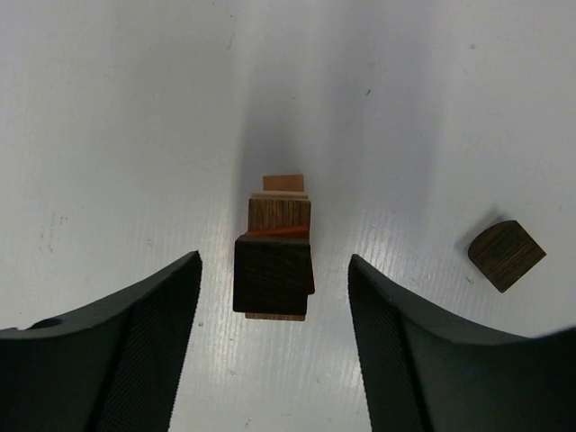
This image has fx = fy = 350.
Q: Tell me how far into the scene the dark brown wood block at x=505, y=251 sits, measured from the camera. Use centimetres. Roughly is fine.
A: Roughly 21 cm.
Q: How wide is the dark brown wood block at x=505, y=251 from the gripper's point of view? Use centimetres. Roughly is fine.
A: Best guess: 3 cm.
